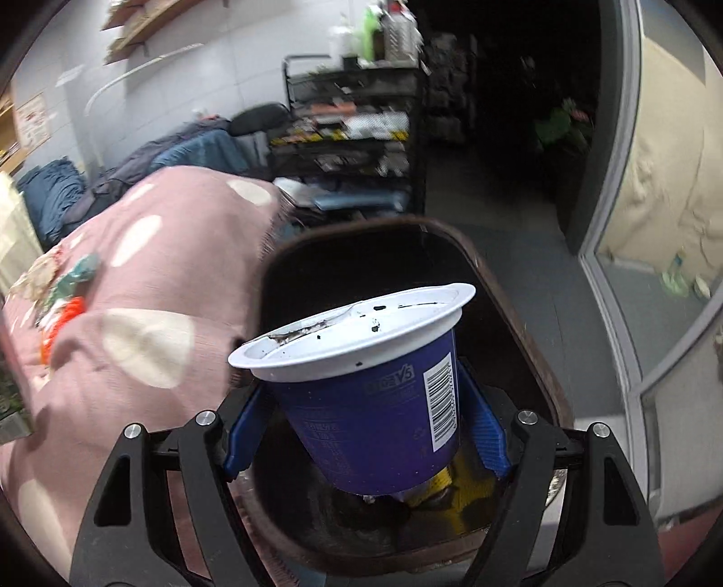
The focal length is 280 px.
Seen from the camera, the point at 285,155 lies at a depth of 563 mm.
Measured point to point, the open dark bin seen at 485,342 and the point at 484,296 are 42 mm apart.
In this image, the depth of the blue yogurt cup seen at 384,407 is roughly 73 mm.
